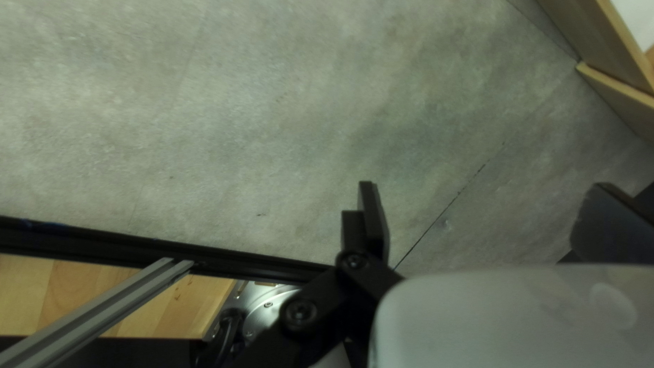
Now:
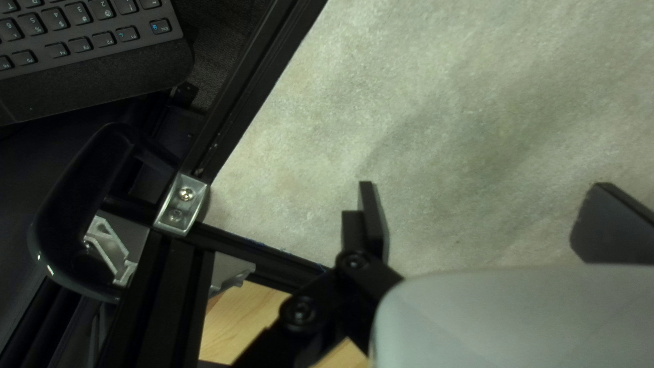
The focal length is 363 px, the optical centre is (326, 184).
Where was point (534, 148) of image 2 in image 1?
[180, 69]
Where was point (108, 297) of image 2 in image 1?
out of view
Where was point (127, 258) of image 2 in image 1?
out of view
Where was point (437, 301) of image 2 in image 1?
on the gripper
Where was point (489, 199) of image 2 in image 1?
[172, 129]
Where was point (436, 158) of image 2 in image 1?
[70, 92]
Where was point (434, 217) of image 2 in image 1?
[121, 155]
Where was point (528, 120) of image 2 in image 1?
[149, 40]
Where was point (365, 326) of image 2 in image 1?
on the gripper
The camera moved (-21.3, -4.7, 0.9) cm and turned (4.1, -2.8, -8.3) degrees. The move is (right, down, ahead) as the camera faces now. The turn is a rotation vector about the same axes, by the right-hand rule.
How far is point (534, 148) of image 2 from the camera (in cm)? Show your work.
Same point in image 1: (180, 69)
Lens distortion: small
Without the rotation = (180, 69) rotated by (-4.1, 2.8, 8.3) degrees = (218, 81)
Parallax in x = 218 - 534 = -316 px
Pixels from centre = 218 - 326 = -108 px
Depth = (focal length * move right - pixels from centre * move ahead) / parallax = (363 * (-21.3) - (-108) * 0.9) / (-316) = (-7731.9 - (-97.2)) / (-316) = -7634.7 / (-316) = 24.2 cm
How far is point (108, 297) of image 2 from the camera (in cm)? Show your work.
Same point in image 1: out of view, so can't triangulate
Estimated depth: about 21.8 cm
